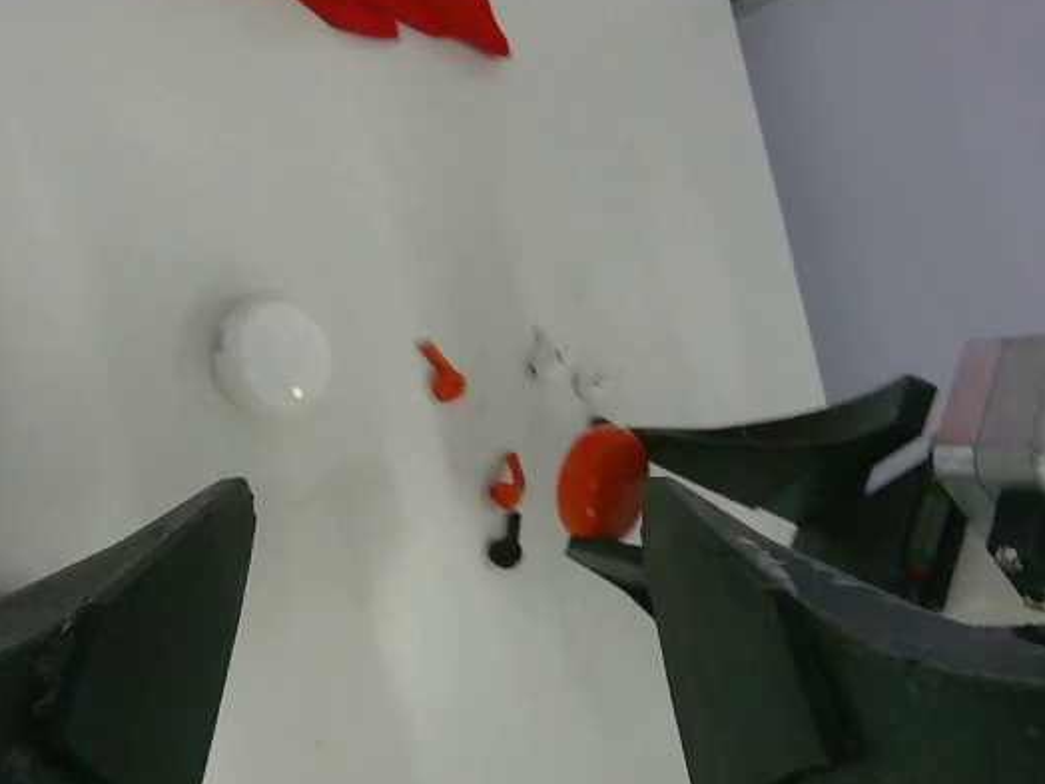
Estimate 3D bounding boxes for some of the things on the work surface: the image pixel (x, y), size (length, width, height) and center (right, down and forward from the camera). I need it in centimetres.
small white plastic piece: [270, 358]; [4.5, 4.1, 2.0]; [-10.0, -1.1, 29.5] cm

